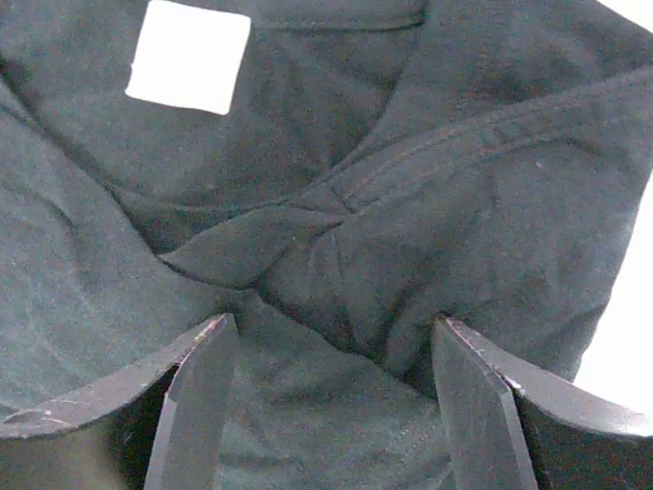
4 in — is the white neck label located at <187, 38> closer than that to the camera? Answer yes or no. No
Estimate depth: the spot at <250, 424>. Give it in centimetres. 15.5
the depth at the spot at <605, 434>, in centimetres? 5.2
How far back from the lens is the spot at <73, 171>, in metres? 0.155
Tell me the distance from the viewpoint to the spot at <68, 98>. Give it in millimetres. 153
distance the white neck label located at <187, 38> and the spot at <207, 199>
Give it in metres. 0.047
